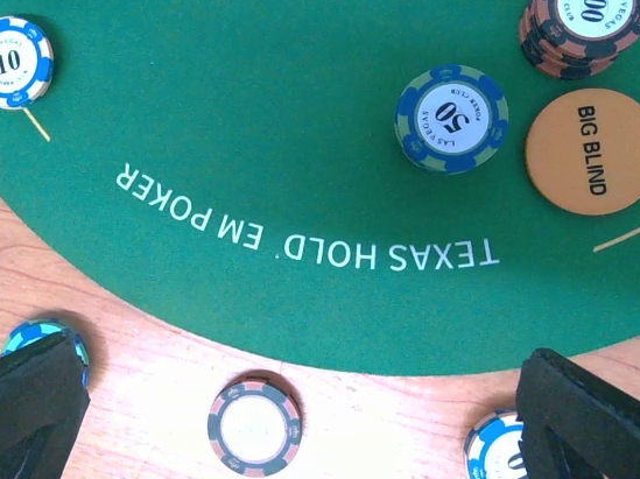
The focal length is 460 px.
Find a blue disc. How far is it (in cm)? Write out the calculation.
Position in the image: (452, 110)
Opposite edges: (397, 137), (505, 101)
Span in pixels = √((505 - 397)² + (137 - 101)²) = 114 px
Physical span ≈ 4.1 cm
Depth = focal length × physical span / span in pixels = 460 × 4.1 / 114 = 16.5 cm
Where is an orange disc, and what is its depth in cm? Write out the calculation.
Position in the image: (595, 141)
Opposite edges: (593, 89), (593, 215)
Span in pixels = 215 - 89 = 126 px
Physical span ≈ 4.9 cm
Depth = focal length × physical span / span in pixels = 460 × 4.9 / 126 = 17.9 cm
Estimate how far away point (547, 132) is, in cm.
17.6
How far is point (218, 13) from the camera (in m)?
0.200
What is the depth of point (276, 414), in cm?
18.7
